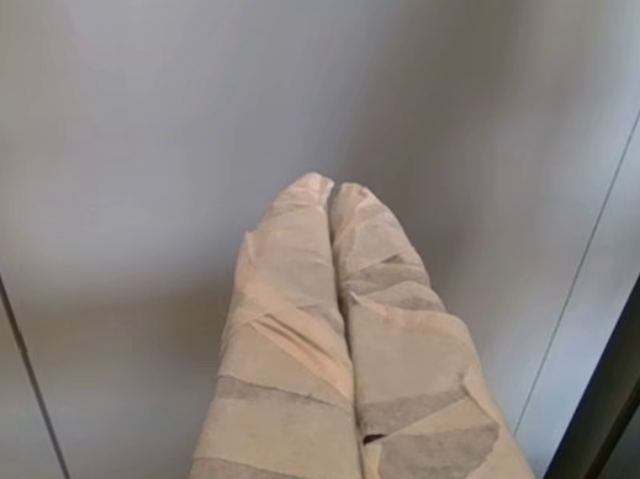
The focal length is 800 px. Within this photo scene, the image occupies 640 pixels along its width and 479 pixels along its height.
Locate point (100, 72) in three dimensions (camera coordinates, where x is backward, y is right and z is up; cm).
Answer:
(-43.4, -12.1, 9.2)

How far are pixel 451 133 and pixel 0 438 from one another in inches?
16.68

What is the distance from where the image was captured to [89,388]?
2.022ft

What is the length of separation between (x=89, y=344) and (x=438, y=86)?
308mm

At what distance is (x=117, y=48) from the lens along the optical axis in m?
0.428

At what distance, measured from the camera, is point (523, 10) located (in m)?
0.496

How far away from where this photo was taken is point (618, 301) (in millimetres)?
756

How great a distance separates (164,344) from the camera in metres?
0.608

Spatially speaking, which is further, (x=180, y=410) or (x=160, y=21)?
(x=180, y=410)

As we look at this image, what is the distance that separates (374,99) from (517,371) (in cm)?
38.6

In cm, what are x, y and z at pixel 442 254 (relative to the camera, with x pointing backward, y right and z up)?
(-63.2, 9.3, -1.2)

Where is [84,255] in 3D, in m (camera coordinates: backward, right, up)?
(-0.521, -0.157, -0.011)

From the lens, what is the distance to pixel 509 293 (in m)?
0.698

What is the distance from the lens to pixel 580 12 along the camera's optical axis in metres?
0.511

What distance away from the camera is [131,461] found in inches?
27.82

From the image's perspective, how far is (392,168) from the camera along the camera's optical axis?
1.815 ft

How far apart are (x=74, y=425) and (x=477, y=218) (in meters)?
0.363

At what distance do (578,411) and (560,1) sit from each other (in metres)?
0.567

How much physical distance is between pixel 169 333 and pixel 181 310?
2.6 centimetres

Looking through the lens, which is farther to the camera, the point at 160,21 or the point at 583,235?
the point at 583,235
